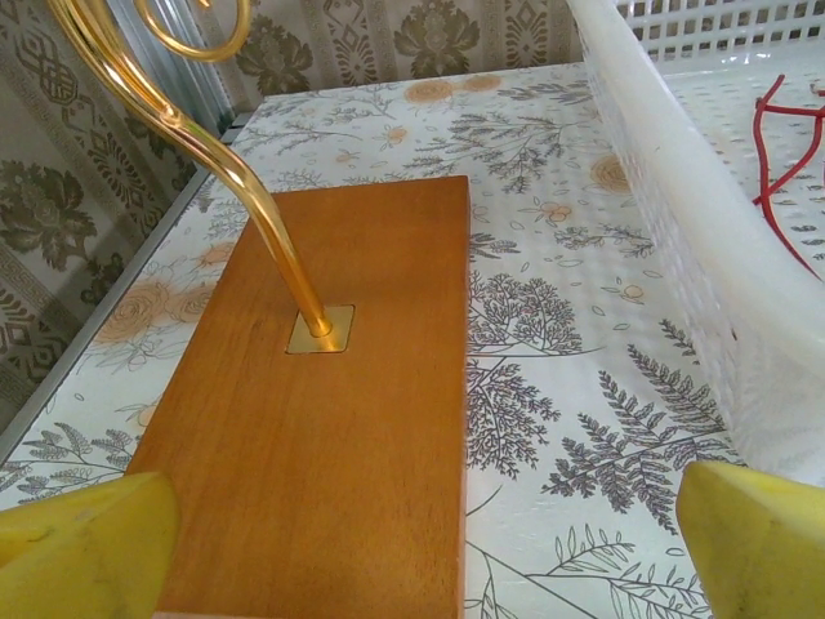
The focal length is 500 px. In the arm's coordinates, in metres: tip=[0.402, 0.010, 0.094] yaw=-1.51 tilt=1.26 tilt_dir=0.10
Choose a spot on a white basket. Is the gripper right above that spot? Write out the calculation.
White basket: pixel (752, 302)
Going straight down, the gripper lands at: (459, 597)
Error right in the image: about 0.056 m
Error up in the image: about 0.013 m
Image right, in the arm's axes = (cos(yaw), sin(yaw)) = (cos(-1.51), sin(-1.51)) = (0.061, -0.998)
Image up, in the arm's axes = (-sin(yaw), cos(yaw)) = (0.998, 0.061)
Move = error right * image right + error up * image up = 0.056 * (0.061, -0.998) + 0.013 * (0.998, 0.061) = (0.016, -0.055) m
Goal = tip + move = (0.402, 0.010) + (0.016, -0.055) = (0.418, -0.045) m
Length of the move = sqrt(0.016^2 + (-0.055)^2) = 0.057 m
Lined up (within 0.02 m)? 0.057 >= 0.02, so no
